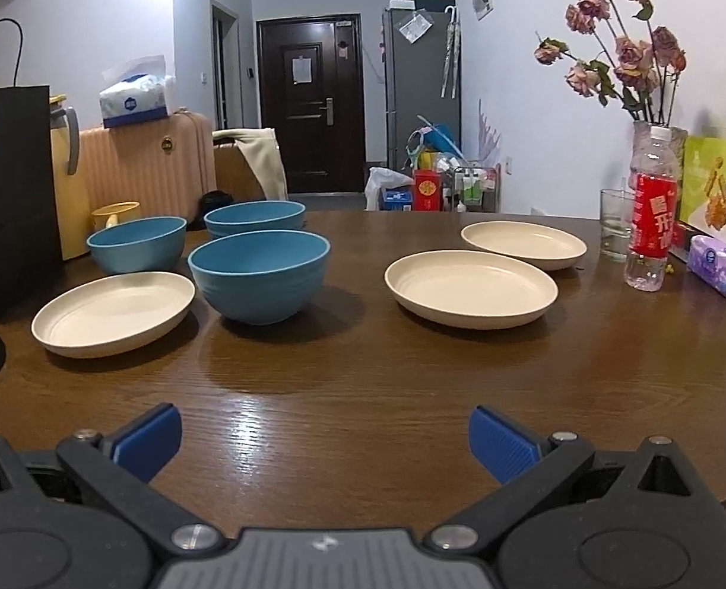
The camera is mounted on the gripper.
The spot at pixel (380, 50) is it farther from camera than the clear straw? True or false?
I don't see the clear straw anywhere in the frame.
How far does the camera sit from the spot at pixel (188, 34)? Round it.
276 cm
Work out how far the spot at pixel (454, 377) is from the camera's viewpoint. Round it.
37 cm
